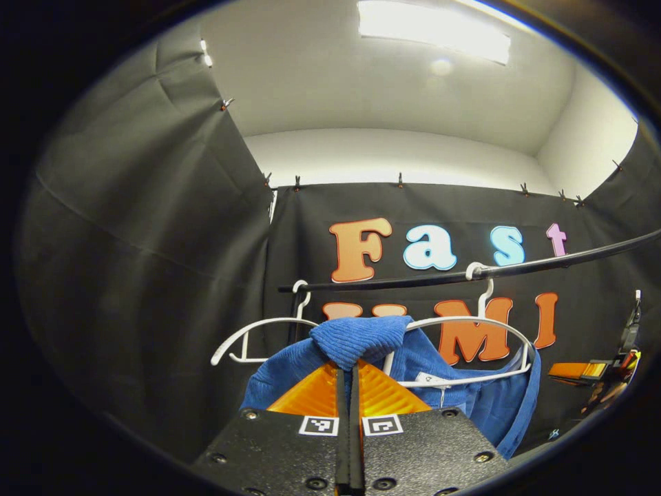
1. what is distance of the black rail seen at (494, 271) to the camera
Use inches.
9.9 in
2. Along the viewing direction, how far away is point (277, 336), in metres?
0.840 m
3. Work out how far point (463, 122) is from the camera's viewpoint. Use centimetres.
179.9 cm
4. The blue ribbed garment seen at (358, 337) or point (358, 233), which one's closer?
The blue ribbed garment seen at (358, 337)
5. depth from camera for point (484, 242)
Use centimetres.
83.4 cm
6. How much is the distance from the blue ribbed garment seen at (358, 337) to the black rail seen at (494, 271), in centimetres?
24.8 cm
